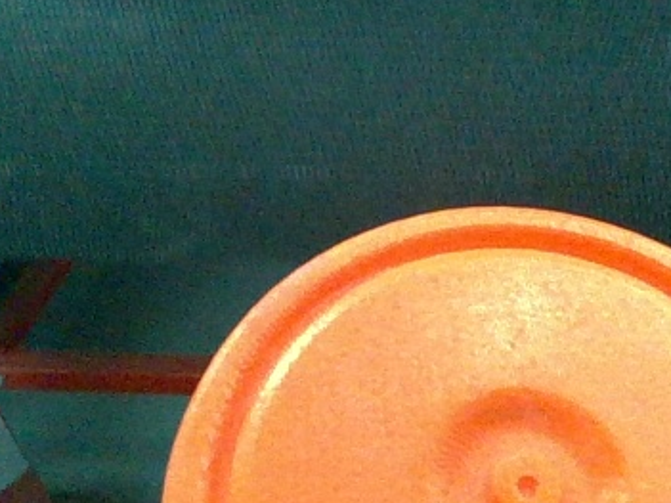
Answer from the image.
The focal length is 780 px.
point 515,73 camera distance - 16.3cm
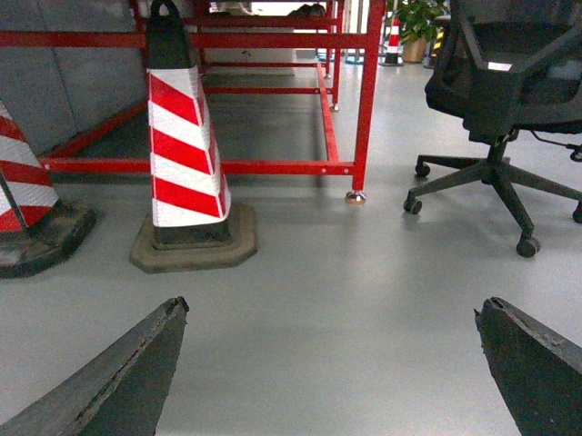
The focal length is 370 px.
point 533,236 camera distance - 119.3cm
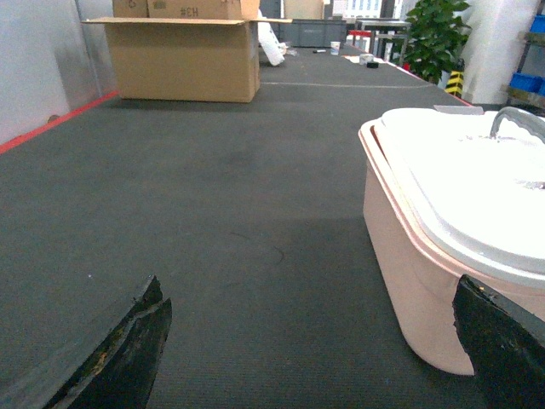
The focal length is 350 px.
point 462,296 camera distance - 9.8cm
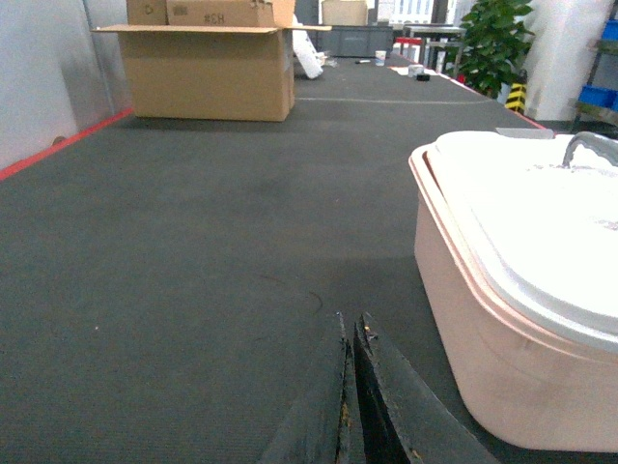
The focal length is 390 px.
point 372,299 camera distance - 45.2cm
